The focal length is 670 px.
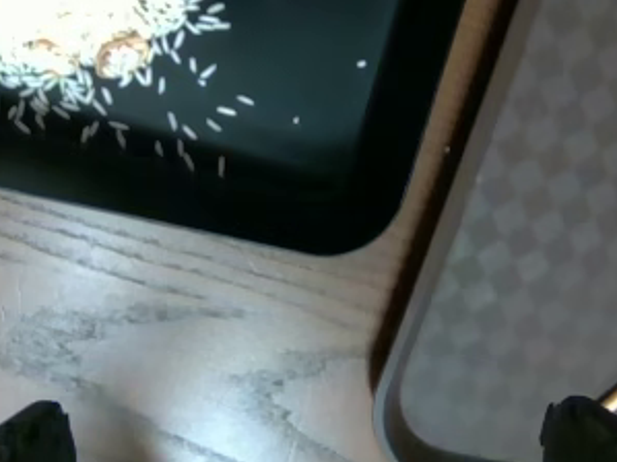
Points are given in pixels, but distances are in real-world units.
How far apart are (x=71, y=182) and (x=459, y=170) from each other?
5.62 inches

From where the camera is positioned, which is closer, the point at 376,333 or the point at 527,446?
the point at 376,333

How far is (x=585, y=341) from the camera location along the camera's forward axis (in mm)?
296

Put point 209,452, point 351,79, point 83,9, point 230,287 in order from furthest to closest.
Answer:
point 209,452, point 230,287, point 351,79, point 83,9

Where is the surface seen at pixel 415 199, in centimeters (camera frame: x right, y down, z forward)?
(4.3, -1.3, 26.7)

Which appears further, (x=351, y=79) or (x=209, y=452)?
(x=209, y=452)

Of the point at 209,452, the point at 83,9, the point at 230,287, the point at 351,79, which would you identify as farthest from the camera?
the point at 209,452

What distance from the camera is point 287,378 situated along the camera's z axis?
0.286 m

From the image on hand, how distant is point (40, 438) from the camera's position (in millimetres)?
93

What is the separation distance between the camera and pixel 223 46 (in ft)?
0.768

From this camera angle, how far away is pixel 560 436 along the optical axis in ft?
0.306

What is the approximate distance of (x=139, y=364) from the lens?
27.4 centimetres

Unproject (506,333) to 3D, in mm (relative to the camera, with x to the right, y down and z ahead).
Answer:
(85, 43, 289)

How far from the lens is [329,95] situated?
0.805ft

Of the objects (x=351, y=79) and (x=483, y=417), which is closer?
(x=351, y=79)

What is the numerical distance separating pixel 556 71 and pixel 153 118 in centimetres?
15.3

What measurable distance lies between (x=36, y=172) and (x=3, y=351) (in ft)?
0.263

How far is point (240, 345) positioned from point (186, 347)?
2.2 centimetres

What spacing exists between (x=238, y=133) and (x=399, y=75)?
0.203ft

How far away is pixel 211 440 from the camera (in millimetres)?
291

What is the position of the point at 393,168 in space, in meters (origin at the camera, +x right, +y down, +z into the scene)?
(0.030, -0.023, 0.239)

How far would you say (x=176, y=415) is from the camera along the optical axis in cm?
28.5

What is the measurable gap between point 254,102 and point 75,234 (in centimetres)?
8.4
